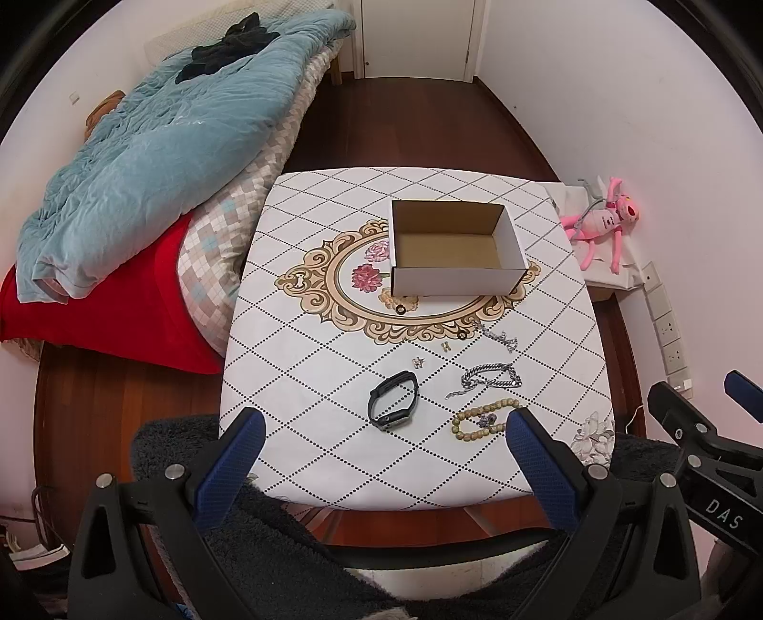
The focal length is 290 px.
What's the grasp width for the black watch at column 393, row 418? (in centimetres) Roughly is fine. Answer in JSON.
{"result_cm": 7}
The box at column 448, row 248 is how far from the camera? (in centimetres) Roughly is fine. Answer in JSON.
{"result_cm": 43}
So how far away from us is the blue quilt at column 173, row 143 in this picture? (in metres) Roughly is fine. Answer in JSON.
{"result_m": 0.35}
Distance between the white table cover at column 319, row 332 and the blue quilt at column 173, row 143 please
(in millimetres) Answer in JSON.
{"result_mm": 445}
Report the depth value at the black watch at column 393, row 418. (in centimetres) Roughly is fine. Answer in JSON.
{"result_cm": 30}
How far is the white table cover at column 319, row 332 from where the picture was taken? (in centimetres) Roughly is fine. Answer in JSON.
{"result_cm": 38}
